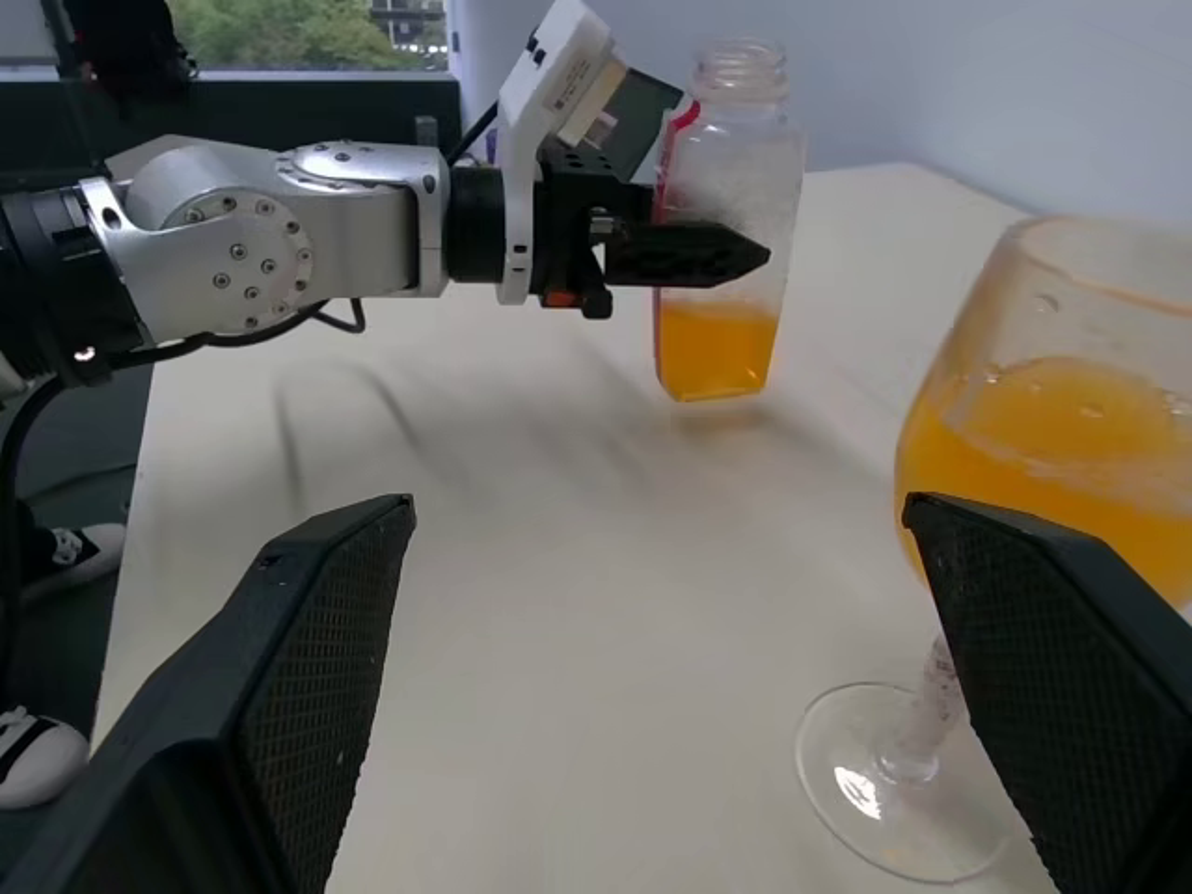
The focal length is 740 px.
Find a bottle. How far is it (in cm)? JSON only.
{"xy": [734, 153], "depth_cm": 30.0}
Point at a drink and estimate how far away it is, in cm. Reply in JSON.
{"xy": [714, 343], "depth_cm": 35.6}
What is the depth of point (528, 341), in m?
0.461
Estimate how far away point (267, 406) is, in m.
0.397
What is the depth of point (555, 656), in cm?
27.1
